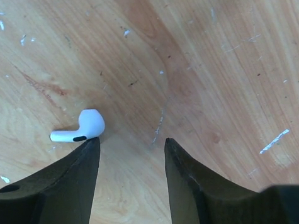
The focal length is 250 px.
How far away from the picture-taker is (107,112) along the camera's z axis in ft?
0.475

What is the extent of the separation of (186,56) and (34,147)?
0.344 feet

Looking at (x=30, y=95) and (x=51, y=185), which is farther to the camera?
(x=30, y=95)

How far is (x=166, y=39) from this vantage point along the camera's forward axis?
0.131 metres

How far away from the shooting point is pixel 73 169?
0.095m

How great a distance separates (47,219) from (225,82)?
4.78 inches

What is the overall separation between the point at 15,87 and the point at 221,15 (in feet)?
0.380

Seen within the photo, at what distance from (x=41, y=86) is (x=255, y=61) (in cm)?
12.4

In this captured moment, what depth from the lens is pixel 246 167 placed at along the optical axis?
0.626 feet

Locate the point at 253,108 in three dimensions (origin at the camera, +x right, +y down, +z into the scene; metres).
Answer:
(0.069, -0.002, 0.164)

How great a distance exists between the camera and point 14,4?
0.358 feet

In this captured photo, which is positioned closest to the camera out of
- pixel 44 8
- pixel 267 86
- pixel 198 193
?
pixel 198 193

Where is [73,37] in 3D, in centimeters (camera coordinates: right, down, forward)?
(-3.8, -3.7, 12.1)

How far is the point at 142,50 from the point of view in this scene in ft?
0.429

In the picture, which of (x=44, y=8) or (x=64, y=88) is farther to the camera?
(x=64, y=88)

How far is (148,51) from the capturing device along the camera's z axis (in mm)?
132

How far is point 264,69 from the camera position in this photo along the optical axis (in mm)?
151
